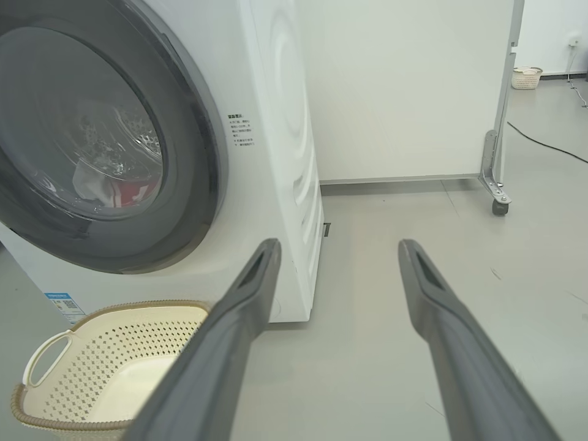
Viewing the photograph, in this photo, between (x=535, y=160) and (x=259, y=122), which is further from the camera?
(x=535, y=160)

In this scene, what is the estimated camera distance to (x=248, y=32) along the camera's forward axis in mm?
392

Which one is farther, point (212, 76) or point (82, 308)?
point (82, 308)

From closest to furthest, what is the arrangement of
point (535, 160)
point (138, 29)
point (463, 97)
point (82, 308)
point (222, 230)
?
point (138, 29), point (222, 230), point (82, 308), point (463, 97), point (535, 160)

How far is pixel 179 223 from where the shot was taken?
0.50 meters

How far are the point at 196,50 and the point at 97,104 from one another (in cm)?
21.8

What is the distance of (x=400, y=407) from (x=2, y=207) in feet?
2.49

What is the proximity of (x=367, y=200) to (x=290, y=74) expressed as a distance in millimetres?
666

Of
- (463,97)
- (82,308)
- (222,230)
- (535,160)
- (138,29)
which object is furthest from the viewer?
(535,160)

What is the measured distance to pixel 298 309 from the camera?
636 mm

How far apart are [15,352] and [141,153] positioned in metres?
0.65

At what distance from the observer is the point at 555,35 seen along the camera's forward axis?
92.84 inches

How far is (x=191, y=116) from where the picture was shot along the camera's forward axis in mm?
401

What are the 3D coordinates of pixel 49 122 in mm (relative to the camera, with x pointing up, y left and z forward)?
(161, 402, 544)

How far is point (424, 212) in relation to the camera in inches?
40.37

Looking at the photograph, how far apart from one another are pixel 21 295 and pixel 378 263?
1.09 metres

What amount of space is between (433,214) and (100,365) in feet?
3.28

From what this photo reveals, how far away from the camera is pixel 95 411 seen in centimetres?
56.8

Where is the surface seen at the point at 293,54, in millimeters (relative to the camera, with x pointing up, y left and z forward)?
(331, 0, 630)

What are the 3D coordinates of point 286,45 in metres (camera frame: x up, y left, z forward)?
(0.319, 0.011, 0.578)

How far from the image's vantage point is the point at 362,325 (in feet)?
2.16

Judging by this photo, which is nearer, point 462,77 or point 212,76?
point 212,76

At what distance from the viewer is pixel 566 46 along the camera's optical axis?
7.770ft
